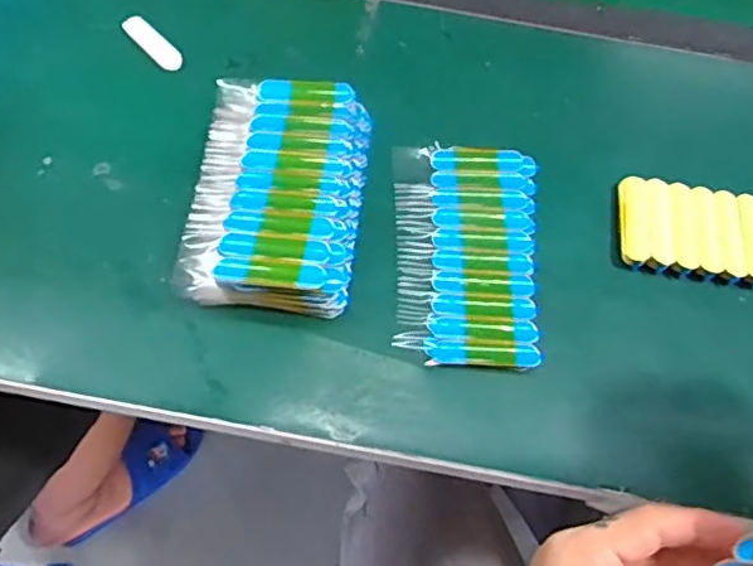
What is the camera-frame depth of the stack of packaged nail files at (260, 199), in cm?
43.1
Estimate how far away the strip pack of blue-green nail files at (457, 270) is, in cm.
43.8
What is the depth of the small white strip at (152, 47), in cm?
50.4
